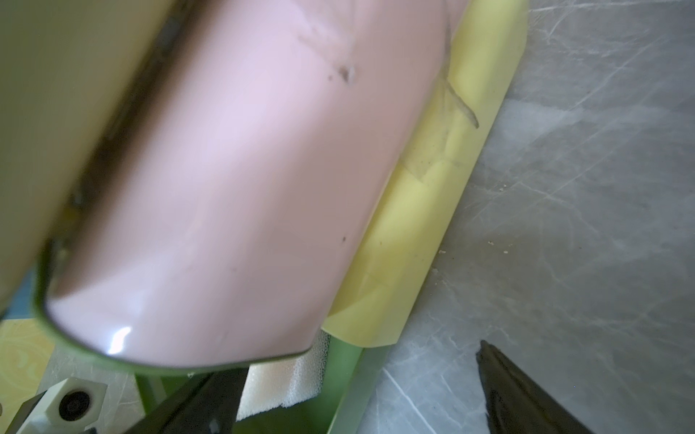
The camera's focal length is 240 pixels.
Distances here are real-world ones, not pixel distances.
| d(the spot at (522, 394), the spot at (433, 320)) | 0.09 m |
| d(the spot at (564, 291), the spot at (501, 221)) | 0.05 m |
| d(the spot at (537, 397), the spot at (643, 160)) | 0.14 m |
